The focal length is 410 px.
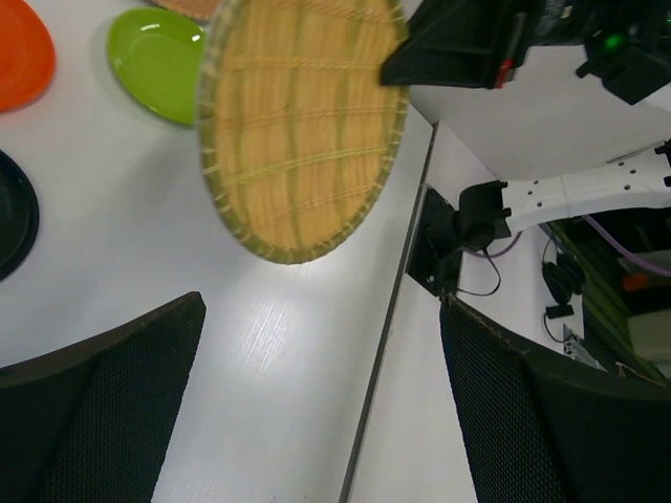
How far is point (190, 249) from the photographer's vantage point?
436 millimetres

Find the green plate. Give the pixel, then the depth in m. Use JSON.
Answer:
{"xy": [157, 63], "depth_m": 0.469}

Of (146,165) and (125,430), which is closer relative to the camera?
(125,430)

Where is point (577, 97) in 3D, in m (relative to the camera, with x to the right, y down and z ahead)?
(0.437, -0.285, 0.737)

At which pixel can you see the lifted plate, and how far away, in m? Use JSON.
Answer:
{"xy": [299, 126], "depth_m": 0.235}

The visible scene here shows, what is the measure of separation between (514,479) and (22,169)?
17.11 inches

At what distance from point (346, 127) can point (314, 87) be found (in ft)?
0.14

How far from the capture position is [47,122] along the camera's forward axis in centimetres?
38.4

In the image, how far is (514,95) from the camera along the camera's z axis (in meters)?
0.77

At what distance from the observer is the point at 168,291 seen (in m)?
0.41

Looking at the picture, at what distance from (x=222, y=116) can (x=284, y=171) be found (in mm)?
56

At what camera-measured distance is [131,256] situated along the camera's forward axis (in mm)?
397

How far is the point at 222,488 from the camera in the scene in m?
0.39

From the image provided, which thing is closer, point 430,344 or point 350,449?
point 350,449

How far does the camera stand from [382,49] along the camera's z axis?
263 mm

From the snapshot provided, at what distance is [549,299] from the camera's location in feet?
3.09

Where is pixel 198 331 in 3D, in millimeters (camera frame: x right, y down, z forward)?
(-49, 27, 146)

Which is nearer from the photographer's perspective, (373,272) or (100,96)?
(100,96)

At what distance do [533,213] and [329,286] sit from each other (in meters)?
0.30
